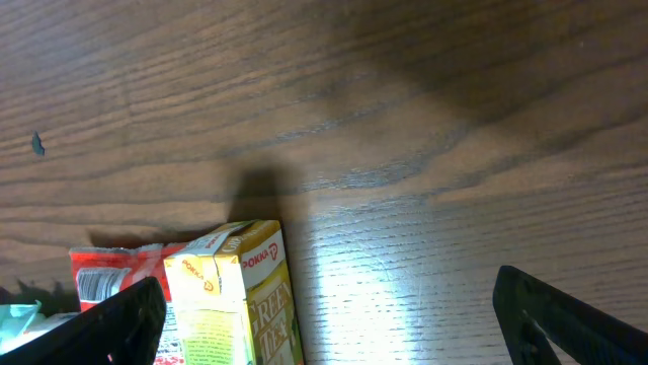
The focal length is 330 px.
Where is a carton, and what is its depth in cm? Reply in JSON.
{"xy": [228, 278], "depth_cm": 14.1}
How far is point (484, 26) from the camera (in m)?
0.150
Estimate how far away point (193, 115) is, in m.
0.195
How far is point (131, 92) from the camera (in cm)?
20.4
